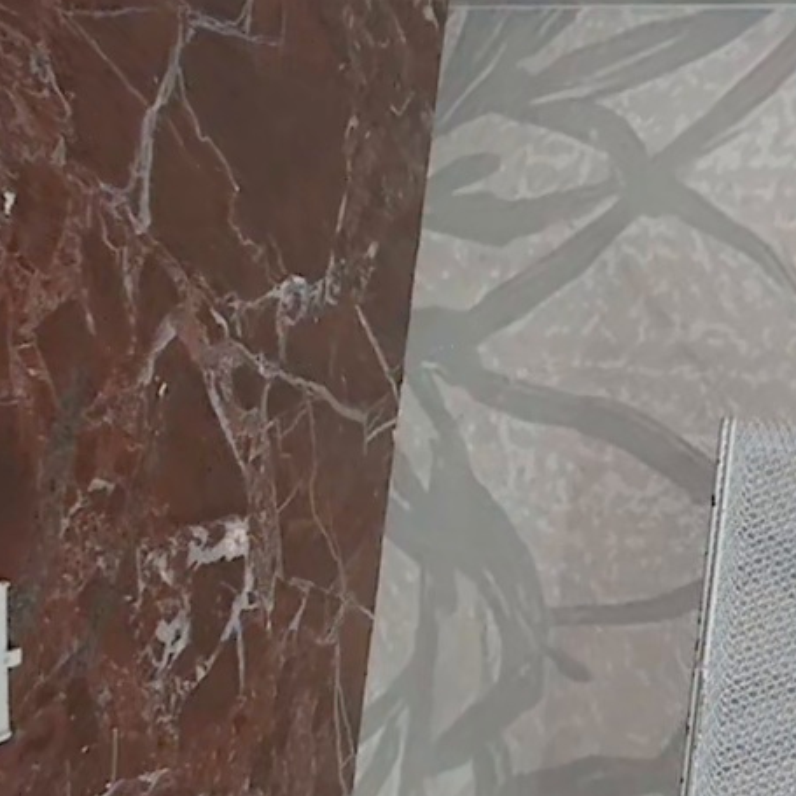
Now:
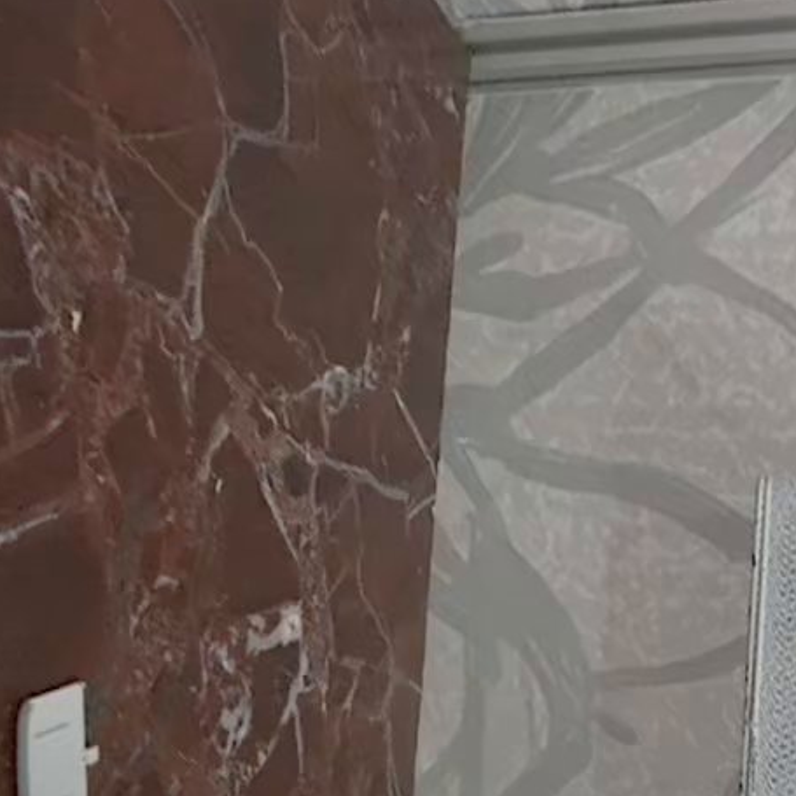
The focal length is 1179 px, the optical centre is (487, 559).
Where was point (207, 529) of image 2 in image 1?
[148, 433]
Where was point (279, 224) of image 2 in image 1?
[237, 122]
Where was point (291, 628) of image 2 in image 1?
[236, 543]
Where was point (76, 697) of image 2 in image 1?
out of view
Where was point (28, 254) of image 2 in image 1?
out of view
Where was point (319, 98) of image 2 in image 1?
out of view
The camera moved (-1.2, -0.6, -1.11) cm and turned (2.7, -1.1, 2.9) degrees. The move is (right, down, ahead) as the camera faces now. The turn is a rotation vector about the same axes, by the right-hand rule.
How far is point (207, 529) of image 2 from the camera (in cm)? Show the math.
Same point in image 1: (148, 433)
Lens distortion: small
With the camera's turn undone = (148, 433) rotated by (-2.7, 1.1, -2.9) degrees = (169, 506)
Disparity in x = 169 − 207 = -38 px
Pixels from centre = 169 − 487 = -318 px
Depth = (focal length × move right − pixels from centre × move ahead) ÷ disparity = (1179 × (-1.2) − (-318) × (-1.11)) ÷ (-38) = (-1414.8 − 352.98) ÷ (-38) = -1767.78 ÷ (-38) = 46.5 cm
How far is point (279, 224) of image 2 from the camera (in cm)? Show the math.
Same point in image 1: (237, 122)
Lens distortion: small, but non-square pixels can throw off triangulation
Depth ≈ 50.3 cm
